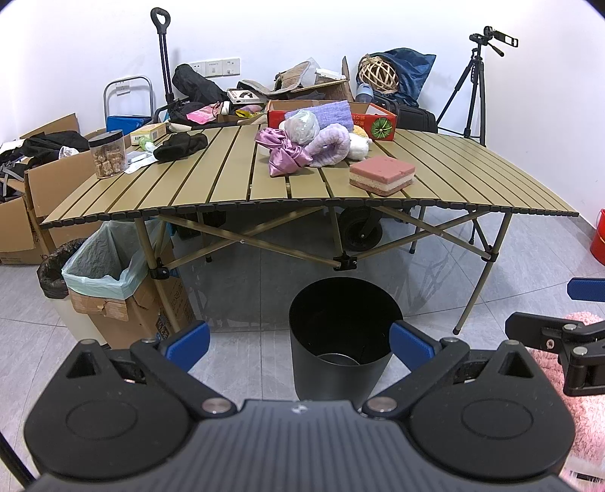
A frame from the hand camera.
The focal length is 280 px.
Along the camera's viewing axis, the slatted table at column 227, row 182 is 45 centimeters out.
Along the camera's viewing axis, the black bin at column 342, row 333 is 67 centimeters out.
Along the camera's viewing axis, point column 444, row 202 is 41 centimeters out.
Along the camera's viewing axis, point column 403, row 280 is 100 centimeters out.
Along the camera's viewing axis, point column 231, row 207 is 39 centimeters out.
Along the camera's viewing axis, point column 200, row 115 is 92 centimeters out.
